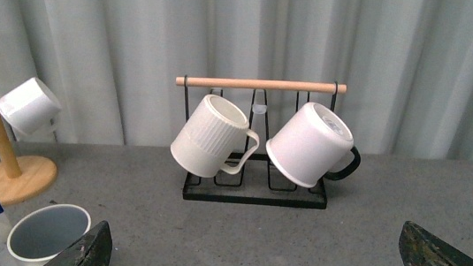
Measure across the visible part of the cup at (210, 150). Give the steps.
Actual span ≈ 11.4 cm
Edge pixels: (193, 174), (240, 109)
Span in the image = √((240 - 193)² + (174 - 109)²) = 80 px
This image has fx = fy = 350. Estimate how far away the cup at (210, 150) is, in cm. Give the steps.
Depth = focal length · actual span / span in the image = 350 · 11.4 / 80 = 49.9 cm
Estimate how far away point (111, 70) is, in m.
0.633
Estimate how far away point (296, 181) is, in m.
0.482
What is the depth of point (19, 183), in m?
0.574
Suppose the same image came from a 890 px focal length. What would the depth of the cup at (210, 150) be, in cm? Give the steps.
Depth = focal length · actual span / span in the image = 890 · 11.4 / 80 = 126.8 cm
